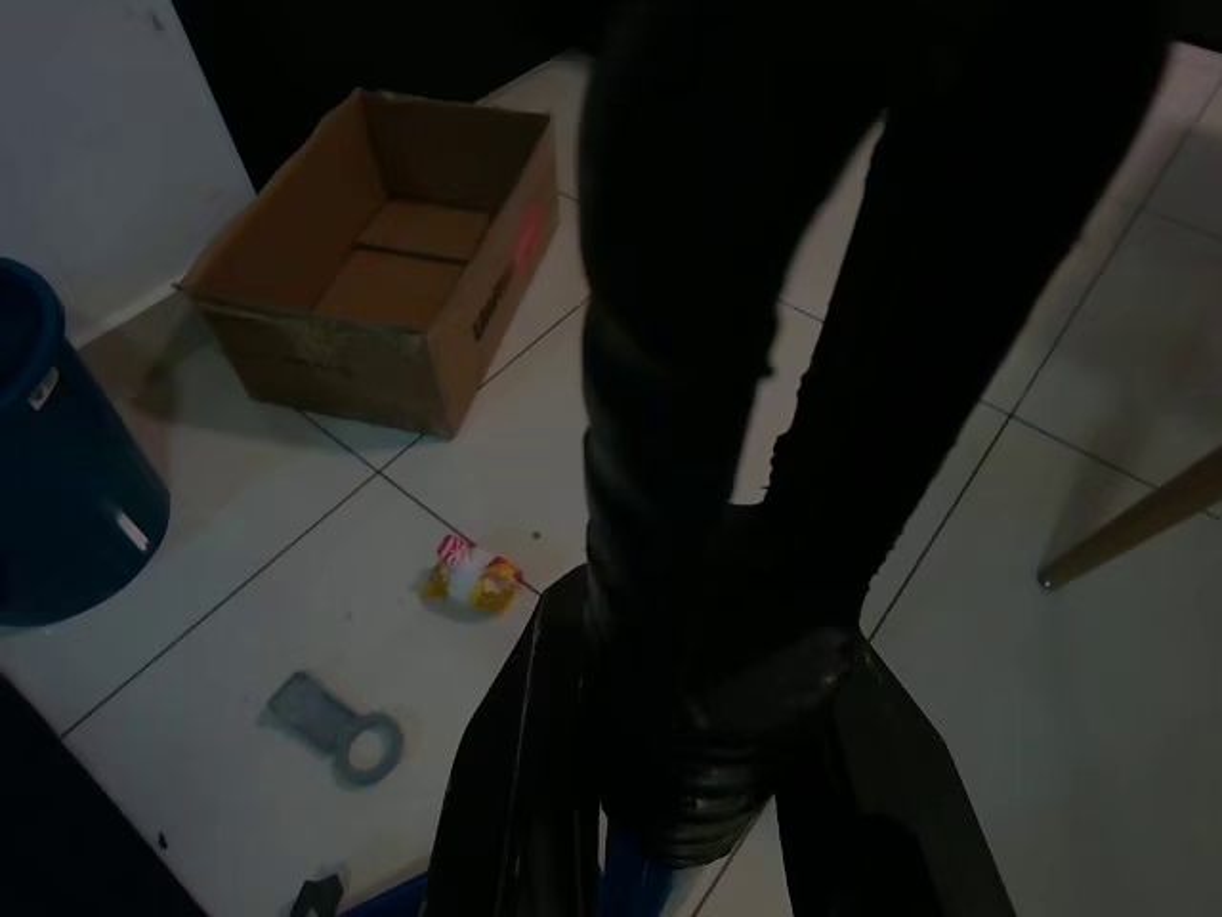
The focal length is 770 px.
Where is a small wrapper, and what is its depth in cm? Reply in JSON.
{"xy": [468, 577], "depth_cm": 79.3}
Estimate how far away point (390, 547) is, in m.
0.874
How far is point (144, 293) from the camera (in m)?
0.964
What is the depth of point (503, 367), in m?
1.032
